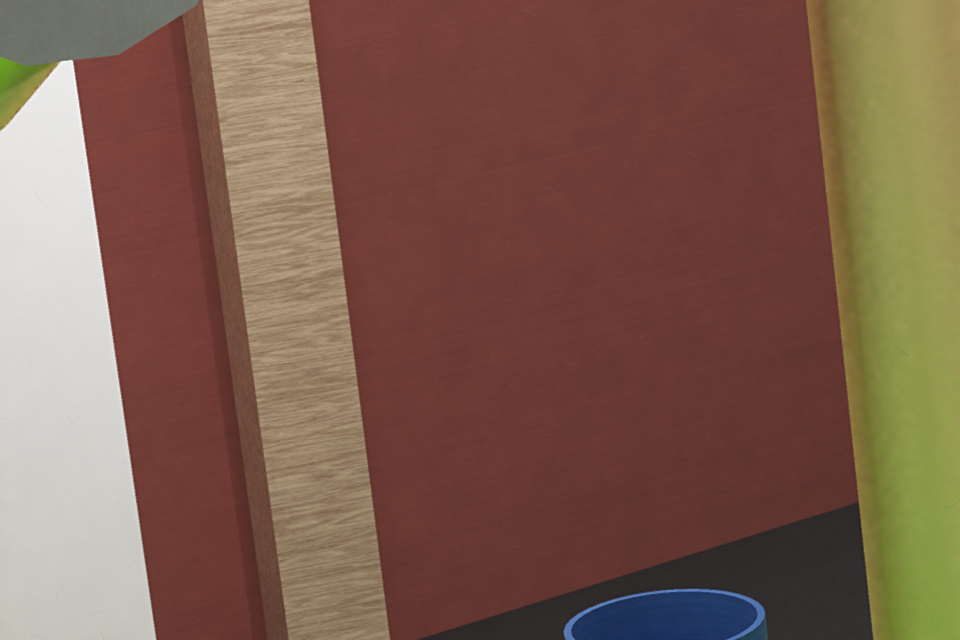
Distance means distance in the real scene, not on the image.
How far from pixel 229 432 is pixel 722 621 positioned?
3.148m

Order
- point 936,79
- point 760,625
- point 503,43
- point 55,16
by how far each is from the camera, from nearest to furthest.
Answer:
point 55,16, point 936,79, point 760,625, point 503,43

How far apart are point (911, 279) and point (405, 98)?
370.0 cm

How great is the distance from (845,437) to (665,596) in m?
3.726

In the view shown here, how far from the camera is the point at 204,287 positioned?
14.714ft

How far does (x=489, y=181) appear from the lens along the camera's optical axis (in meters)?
4.708

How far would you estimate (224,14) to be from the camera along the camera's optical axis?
423.8 cm

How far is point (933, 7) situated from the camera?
2.988 ft

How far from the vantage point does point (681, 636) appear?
143.0cm

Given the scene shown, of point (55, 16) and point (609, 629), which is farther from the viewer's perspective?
point (609, 629)

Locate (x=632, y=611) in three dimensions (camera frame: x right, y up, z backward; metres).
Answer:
(0.066, -0.126, -1.426)

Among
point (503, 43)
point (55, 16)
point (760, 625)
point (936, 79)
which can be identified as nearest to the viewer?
point (55, 16)

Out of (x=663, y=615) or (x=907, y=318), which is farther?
(x=663, y=615)

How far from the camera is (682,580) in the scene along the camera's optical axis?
487.0cm

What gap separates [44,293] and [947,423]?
2.472 metres

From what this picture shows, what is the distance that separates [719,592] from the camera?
1.417 m

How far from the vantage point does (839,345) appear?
200.36 inches

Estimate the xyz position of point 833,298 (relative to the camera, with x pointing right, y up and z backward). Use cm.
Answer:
(54.2, 3.3, -507.1)

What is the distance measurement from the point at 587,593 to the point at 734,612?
11.353 ft

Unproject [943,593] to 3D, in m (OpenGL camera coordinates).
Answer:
(0.134, -0.079, -0.955)

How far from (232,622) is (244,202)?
0.640m

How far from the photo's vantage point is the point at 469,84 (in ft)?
15.315

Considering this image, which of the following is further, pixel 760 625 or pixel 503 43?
pixel 503 43
